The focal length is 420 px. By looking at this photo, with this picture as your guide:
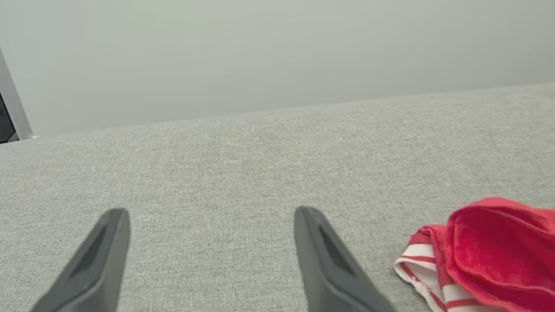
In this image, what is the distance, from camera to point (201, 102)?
70.6 cm

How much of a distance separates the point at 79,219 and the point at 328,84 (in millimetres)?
514

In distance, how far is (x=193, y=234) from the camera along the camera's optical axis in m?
0.272

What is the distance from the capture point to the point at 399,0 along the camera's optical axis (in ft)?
2.188

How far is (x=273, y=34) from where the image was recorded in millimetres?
664

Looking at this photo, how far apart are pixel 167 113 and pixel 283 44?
0.220m

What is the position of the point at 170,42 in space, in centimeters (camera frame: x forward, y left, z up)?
(64.5, 16.7, 17.8)

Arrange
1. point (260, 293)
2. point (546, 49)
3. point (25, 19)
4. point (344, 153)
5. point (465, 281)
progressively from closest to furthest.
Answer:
point (465, 281), point (260, 293), point (344, 153), point (25, 19), point (546, 49)

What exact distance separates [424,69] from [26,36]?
63.4 cm

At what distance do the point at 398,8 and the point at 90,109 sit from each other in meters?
0.511

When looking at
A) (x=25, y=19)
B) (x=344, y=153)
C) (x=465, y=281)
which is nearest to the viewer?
(x=465, y=281)

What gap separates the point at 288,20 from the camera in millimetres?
657

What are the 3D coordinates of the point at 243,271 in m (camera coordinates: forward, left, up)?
(0.245, 0.020, -0.069)

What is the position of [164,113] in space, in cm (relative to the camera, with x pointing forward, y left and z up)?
(70.5, 19.3, 7.4)

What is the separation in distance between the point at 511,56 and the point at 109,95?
0.647 meters

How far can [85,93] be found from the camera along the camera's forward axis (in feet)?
2.189

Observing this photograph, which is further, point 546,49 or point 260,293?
point 546,49

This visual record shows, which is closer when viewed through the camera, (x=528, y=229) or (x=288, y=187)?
(x=528, y=229)

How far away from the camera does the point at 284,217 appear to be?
0.286 m

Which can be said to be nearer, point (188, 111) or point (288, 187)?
point (288, 187)

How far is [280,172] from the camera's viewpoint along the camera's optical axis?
13.18 inches

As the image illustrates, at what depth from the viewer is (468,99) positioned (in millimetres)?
469

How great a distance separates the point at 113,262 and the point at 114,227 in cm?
1.0
